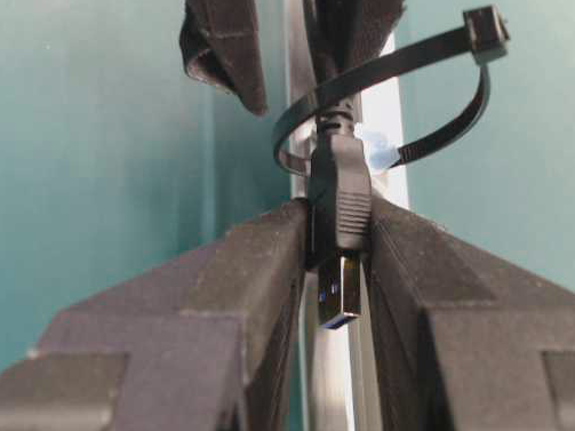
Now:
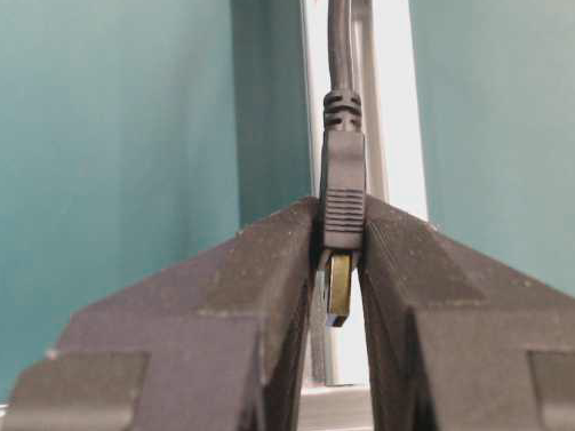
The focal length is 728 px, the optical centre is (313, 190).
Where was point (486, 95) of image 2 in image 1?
hidden
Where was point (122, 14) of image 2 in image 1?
[95, 221]
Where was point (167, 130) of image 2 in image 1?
hidden
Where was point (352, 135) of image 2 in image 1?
moved
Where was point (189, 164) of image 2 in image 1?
hidden
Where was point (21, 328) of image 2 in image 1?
out of view
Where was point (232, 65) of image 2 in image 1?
hidden
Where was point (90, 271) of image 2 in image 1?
out of view
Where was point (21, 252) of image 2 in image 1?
out of view
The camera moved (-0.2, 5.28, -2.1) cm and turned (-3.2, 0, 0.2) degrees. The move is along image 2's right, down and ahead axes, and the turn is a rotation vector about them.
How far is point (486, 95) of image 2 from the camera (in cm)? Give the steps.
Same point in image 1: hidden, so can't triangulate
Estimated depth ≈ 23.0 cm
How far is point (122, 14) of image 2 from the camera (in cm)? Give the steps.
Same point in image 1: (95, 221)
Lens distortion: small
Without the rotation = (95, 221) rotated by (3.2, 0, -0.2) degrees = (95, 181)
Parallax in y = 181 − 14 = 167 px
Pixels from centre = 181 − 190 = -9 px
Depth = (focal length × move down − pixels from centre × move ahead) / parallax = (728 × 5.28 − (-9) × (-2.1)) / 167 = (3843.84 − 18.9) / 167 = 3824.94 / 167 = 22.9 cm
